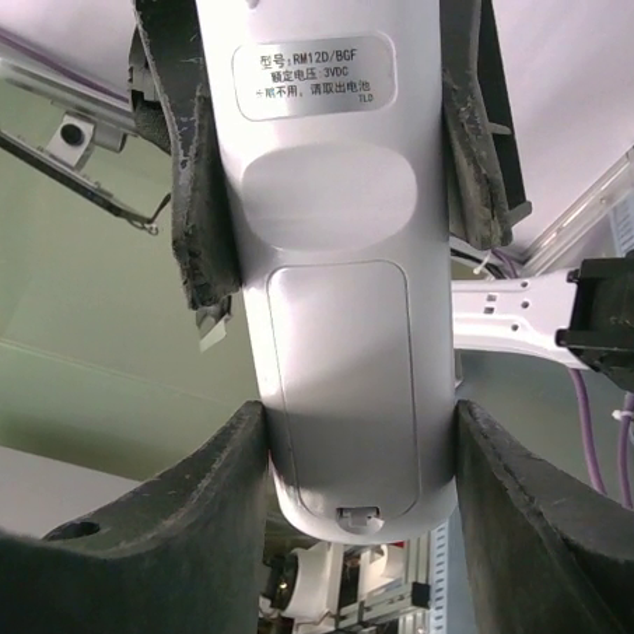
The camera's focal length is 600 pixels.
(1) At which pixel can you see the printed label, and how far away, in centimeters? Answer in JSON.
Solution: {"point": [314, 77], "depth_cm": 10.7}
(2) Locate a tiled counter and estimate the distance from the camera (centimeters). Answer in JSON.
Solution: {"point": null, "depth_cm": null}
